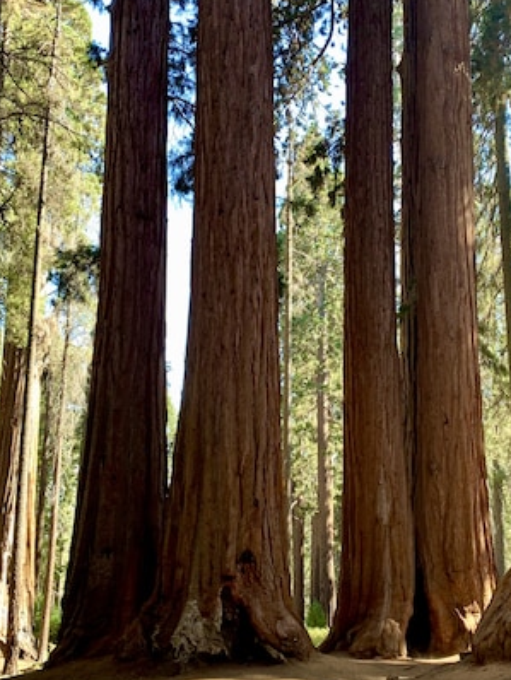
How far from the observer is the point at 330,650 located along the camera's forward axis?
9.33 meters

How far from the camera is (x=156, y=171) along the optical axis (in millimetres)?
9893

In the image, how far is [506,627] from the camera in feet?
14.1

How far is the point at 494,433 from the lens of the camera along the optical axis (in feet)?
83.3

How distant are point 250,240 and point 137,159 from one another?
7.61 ft

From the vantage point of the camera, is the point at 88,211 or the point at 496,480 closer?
the point at 88,211

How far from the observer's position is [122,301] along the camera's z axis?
30.9ft

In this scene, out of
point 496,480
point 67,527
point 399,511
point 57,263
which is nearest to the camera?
point 399,511

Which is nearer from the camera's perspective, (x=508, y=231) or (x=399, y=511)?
(x=399, y=511)

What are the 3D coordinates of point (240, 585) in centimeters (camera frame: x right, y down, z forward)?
(-13, 207, 741)

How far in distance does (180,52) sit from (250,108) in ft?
15.1

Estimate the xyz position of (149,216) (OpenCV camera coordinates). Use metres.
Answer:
(-1.17, -1.37, 9.74)

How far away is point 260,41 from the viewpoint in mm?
8624

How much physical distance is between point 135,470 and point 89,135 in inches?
373

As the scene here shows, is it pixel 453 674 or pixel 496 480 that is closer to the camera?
pixel 453 674

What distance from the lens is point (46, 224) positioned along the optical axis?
16261 mm

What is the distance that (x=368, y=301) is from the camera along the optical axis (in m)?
10.1

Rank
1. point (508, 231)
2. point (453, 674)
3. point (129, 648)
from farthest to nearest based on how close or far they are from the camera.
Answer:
1. point (508, 231)
2. point (129, 648)
3. point (453, 674)

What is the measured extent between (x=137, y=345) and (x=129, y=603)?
8.53 ft

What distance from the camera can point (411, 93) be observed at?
11.3 m

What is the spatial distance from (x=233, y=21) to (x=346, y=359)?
394 cm

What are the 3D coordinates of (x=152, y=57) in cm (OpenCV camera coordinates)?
(-118, -326, 1016)

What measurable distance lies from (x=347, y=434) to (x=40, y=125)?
8.52m
